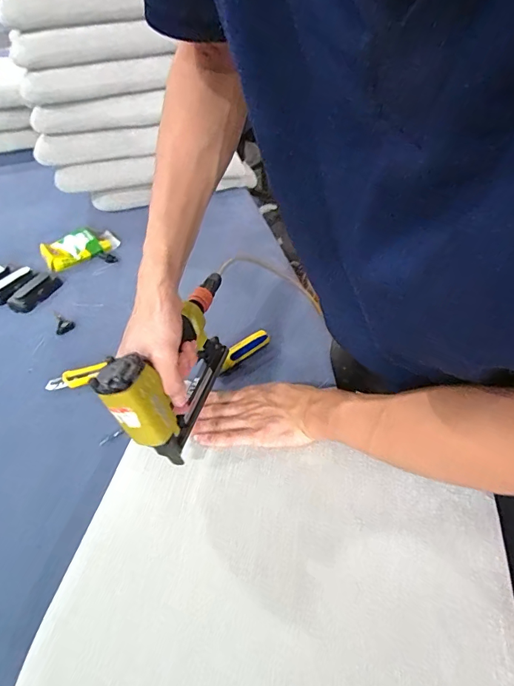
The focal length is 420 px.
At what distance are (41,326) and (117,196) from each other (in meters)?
0.431

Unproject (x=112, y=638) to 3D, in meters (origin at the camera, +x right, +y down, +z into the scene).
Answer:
(-0.132, 0.271, 0.362)

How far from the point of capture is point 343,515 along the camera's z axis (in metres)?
0.433

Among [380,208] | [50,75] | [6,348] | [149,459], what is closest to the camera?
[380,208]

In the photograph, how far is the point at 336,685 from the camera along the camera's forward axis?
1.094 ft

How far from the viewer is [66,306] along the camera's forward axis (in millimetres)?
807

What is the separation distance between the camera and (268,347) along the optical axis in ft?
2.290

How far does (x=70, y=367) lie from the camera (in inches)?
27.70

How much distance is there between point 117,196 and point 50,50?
0.300m

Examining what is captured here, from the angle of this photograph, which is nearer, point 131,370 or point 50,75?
point 131,370

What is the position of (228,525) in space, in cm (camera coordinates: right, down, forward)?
(-3.0, 19.4, 43.0)

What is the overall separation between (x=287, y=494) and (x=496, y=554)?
0.215 metres

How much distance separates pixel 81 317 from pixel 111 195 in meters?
0.399

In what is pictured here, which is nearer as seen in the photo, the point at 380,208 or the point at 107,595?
the point at 380,208

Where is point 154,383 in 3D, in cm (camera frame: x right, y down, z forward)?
(-10.1, 4.1, 40.4)

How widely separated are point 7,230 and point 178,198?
2.906ft

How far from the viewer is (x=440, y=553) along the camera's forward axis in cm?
40.8

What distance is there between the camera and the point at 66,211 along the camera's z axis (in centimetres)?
111.9

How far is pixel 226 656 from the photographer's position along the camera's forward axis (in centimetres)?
34.8

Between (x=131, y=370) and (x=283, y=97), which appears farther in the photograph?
(x=131, y=370)

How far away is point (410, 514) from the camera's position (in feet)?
1.423

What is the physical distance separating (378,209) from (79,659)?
1.430 feet

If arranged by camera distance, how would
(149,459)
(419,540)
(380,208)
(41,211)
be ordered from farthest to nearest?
(41,211) → (149,459) → (419,540) → (380,208)
